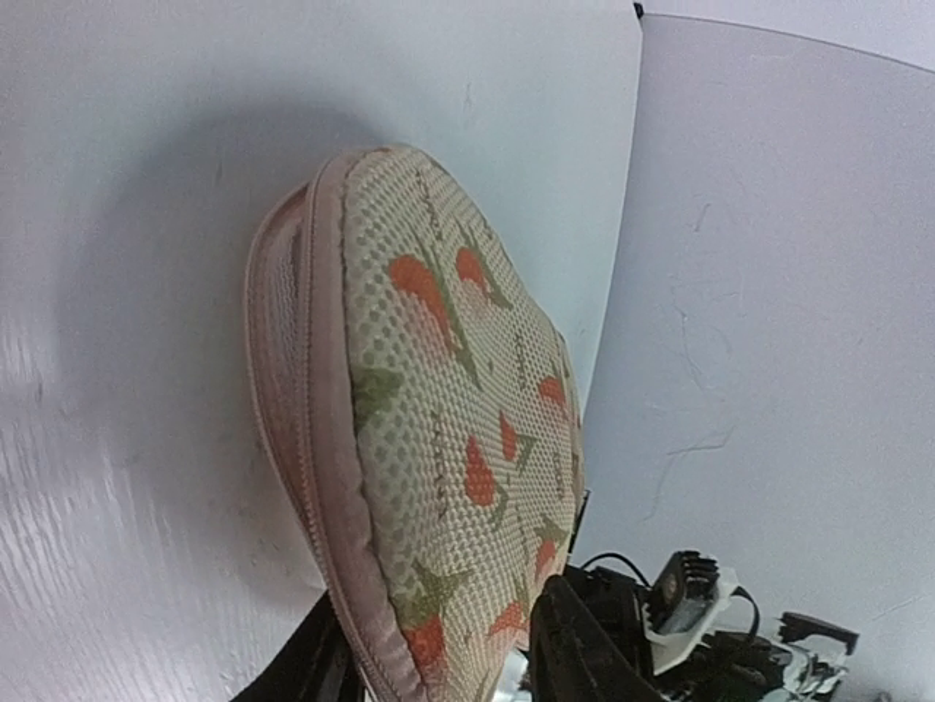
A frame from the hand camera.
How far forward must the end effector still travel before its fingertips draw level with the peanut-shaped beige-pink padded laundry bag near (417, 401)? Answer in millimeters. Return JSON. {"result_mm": 17}
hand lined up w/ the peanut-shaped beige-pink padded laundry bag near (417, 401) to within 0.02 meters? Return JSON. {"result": false}
